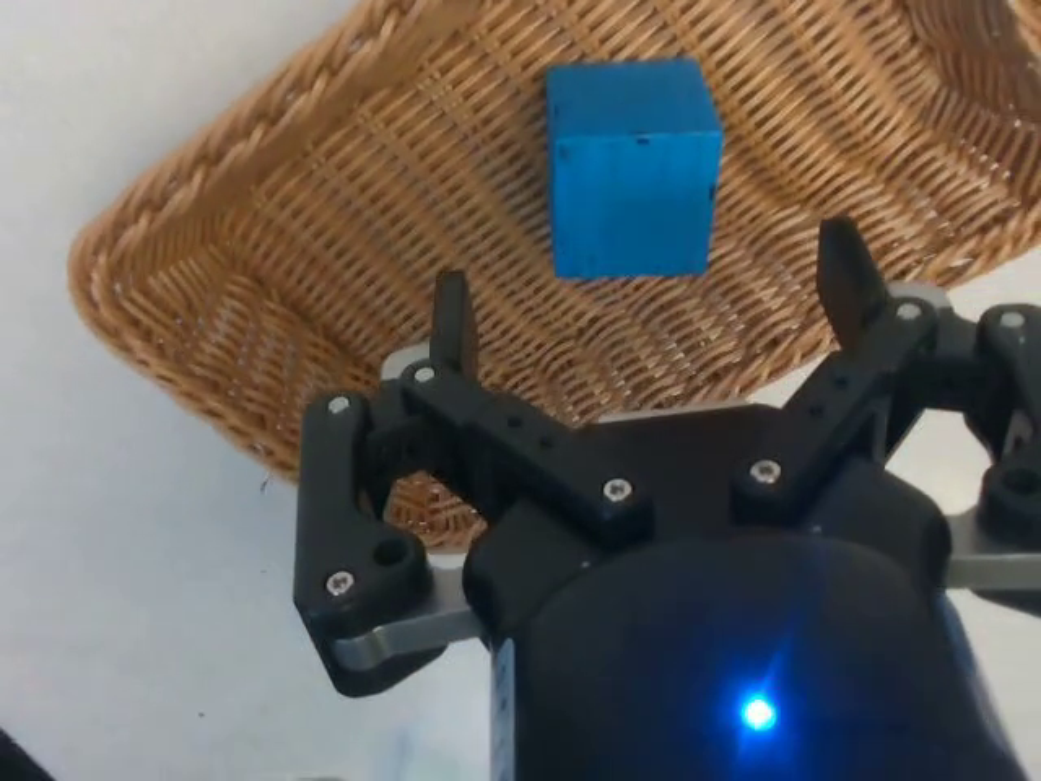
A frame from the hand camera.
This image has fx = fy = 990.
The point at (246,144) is 5.7 cm above the table.
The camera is 32.9 cm above the table.
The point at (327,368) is 2.2 cm above the table.
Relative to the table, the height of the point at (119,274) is 5.4 cm.
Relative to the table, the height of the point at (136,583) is 0.0 cm.
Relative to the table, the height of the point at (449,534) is 6.2 cm.
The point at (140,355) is 6.4 cm above the table.
